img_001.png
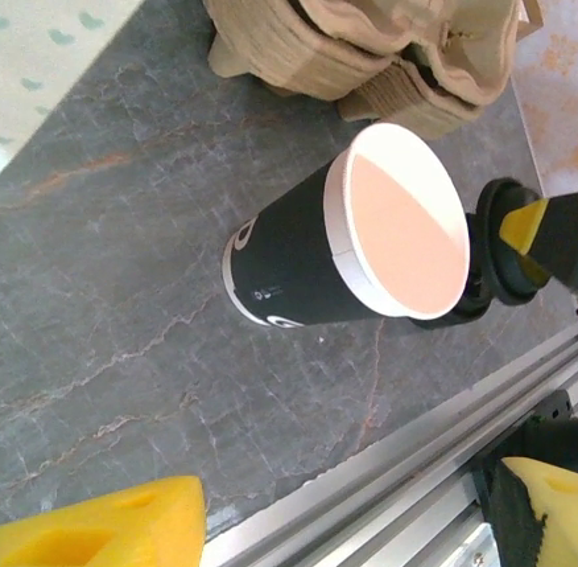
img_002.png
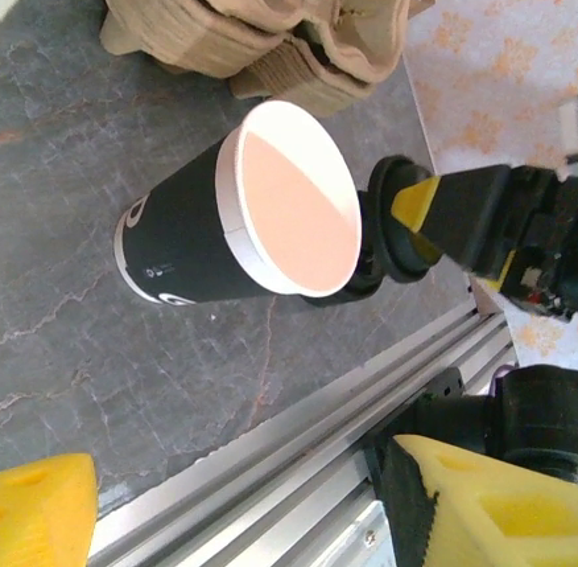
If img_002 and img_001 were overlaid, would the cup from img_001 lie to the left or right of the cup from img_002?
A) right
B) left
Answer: A) right
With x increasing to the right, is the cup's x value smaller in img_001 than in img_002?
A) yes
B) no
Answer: B) no
